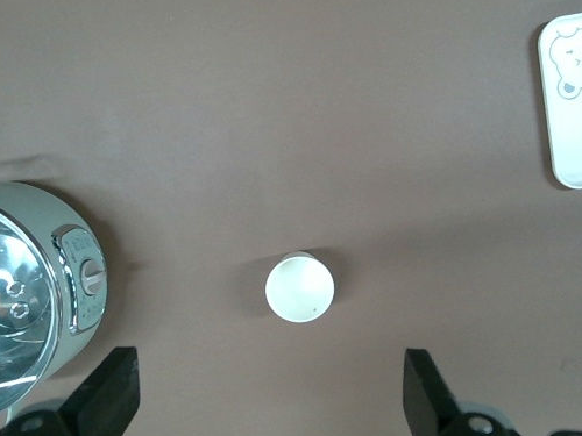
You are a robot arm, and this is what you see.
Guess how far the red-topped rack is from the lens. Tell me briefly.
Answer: I don't see a red-topped rack.
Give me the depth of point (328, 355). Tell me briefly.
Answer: Point (328, 355) has a depth from the camera of 24.1 inches.
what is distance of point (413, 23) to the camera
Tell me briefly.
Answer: From the viewpoint of this photo, point (413, 23) is 22.1 inches away.
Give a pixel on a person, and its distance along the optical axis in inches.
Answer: I can't see the person here.
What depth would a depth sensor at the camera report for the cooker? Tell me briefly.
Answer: The camera sees the cooker at a depth of 18.4 inches.
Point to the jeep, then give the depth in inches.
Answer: This photo doesn't show any jeep.
